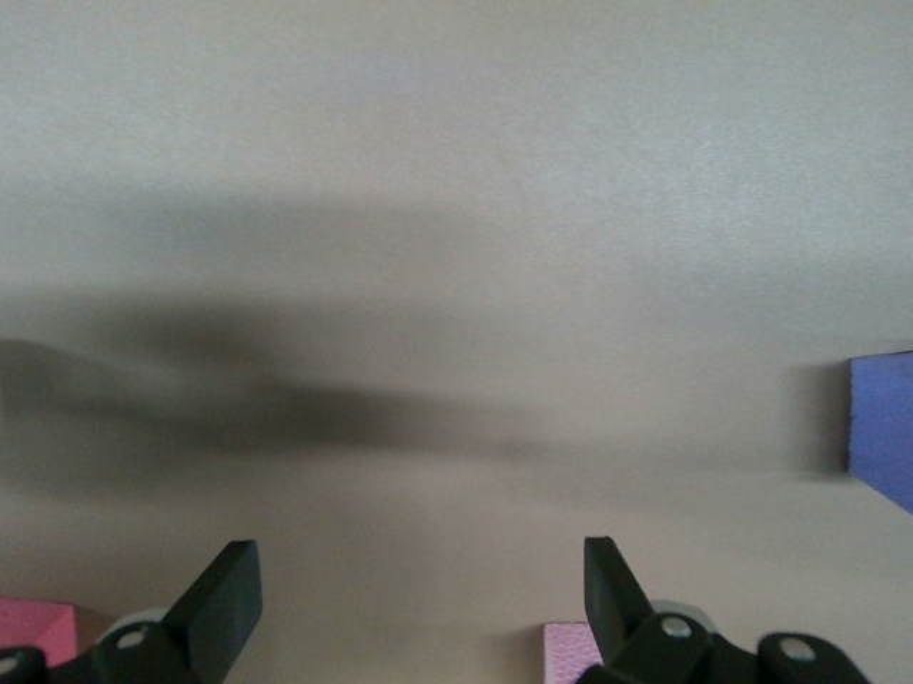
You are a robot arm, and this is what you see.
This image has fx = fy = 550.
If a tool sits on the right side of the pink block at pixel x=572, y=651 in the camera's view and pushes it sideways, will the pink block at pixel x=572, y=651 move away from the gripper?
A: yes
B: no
B: no
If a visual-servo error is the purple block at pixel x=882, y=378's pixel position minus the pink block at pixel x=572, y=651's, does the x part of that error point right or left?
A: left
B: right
B: right
